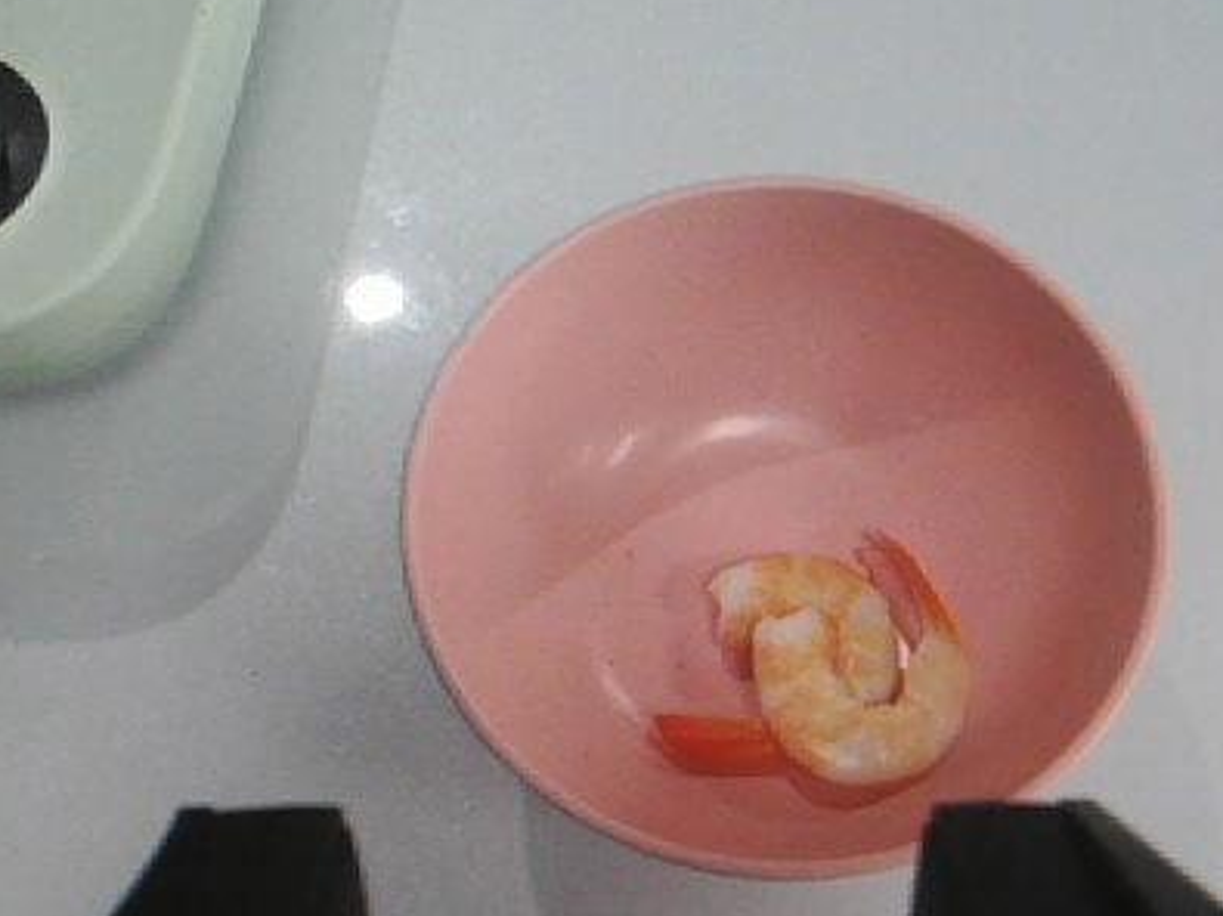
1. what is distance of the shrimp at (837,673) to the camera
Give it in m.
Roughly 0.298 m
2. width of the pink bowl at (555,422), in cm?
Roughly 13.3 cm
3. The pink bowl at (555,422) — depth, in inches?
Roughly 12.1 in
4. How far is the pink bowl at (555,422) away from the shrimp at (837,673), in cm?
Roughly 7.5 cm
